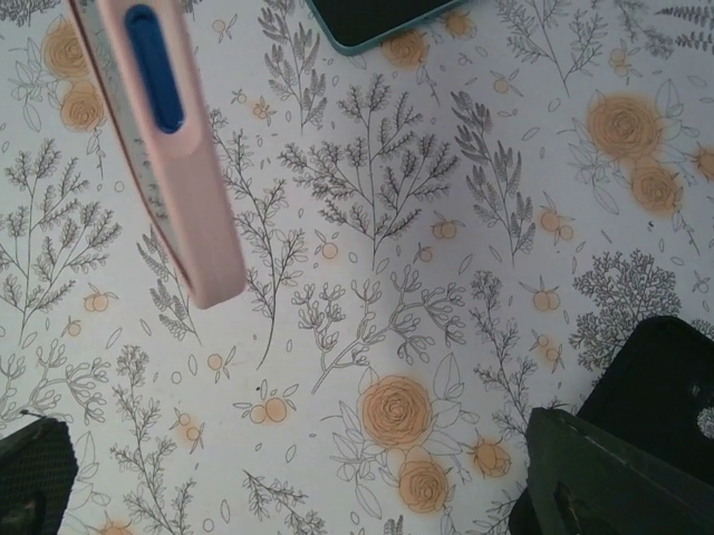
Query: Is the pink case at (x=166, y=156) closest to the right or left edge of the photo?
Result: left
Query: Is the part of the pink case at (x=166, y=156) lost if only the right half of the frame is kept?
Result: yes
